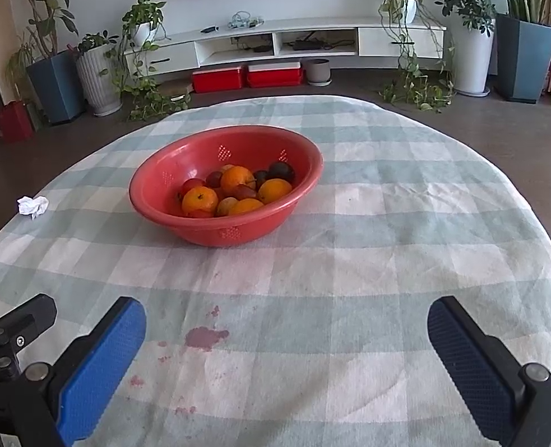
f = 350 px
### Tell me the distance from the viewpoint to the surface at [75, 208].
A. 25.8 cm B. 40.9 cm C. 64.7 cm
B

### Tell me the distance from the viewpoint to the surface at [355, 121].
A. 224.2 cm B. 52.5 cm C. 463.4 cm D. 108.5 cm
B

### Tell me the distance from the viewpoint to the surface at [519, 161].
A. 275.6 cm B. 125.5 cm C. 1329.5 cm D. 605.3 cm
B

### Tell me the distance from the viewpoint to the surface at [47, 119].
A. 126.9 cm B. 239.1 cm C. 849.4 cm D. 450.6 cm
B

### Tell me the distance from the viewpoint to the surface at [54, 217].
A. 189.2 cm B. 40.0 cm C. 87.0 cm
B

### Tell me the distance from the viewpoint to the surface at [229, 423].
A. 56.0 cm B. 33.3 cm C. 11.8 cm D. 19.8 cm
D

